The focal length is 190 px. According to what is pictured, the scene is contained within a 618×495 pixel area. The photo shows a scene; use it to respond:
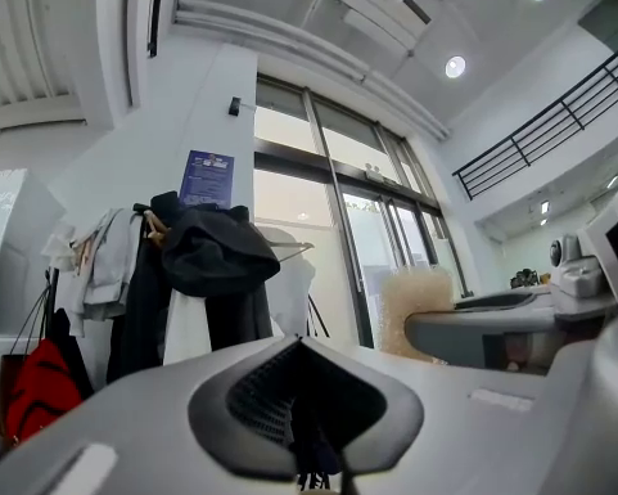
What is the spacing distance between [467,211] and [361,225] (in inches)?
134.72

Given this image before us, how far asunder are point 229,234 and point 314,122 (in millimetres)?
2565

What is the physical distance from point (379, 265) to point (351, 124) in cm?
273.3

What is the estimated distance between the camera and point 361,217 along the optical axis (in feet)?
7.292

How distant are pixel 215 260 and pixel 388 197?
104.85 inches

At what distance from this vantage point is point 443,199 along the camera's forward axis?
346.5 cm

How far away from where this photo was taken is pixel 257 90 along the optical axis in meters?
2.296

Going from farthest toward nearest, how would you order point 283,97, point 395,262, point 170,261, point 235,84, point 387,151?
point 387,151
point 283,97
point 395,262
point 235,84
point 170,261

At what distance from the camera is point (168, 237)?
1.644 ft

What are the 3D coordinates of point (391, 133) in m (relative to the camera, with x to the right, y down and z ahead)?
(2.007, -2.717, 4.058)

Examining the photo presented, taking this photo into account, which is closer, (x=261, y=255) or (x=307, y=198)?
(x=261, y=255)

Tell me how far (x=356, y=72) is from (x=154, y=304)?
4356 millimetres

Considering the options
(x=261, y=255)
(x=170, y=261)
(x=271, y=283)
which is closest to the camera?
(x=170, y=261)

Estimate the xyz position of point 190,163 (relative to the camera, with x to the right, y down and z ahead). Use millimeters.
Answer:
(-746, -533, 1037)

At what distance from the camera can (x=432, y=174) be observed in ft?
12.060

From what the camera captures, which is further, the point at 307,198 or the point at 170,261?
the point at 307,198

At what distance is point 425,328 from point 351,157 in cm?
290.6

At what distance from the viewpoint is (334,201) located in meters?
2.051

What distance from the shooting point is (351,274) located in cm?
177.8

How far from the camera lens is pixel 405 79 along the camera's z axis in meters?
3.218

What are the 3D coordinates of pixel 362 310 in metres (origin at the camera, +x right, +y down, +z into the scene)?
(0.491, 0.570, 1.688)

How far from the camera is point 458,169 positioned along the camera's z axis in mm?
4204

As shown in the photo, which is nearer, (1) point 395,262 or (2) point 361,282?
(2) point 361,282
